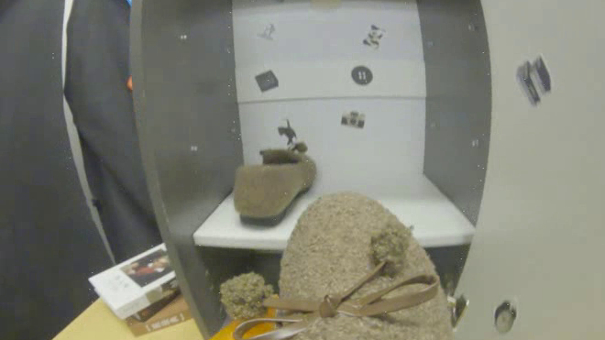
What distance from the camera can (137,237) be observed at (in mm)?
873

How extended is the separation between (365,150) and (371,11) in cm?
31.0

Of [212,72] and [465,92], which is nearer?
[465,92]

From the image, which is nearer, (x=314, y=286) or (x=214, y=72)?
(x=314, y=286)

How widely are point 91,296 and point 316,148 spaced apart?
1.00 meters

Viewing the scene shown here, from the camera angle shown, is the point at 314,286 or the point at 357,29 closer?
the point at 314,286

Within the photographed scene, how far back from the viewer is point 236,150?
52.6cm

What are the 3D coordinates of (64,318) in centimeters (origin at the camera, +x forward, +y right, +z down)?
(65.3, -85.2, 60.8)

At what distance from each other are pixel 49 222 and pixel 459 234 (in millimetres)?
1062

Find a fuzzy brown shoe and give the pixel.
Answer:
[347, 279]

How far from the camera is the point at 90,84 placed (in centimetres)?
74.6

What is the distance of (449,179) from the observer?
39.6cm

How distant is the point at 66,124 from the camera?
2.455 ft

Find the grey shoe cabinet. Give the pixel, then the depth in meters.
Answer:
(178,77), 0.322 meters

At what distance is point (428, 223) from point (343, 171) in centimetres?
24.9

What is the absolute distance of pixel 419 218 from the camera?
34.3 centimetres

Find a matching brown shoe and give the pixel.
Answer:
[272,185]

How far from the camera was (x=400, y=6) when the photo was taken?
45.6cm

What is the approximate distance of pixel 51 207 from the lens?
0.68m

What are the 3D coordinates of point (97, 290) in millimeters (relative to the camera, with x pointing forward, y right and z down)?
(477, -447, 299)
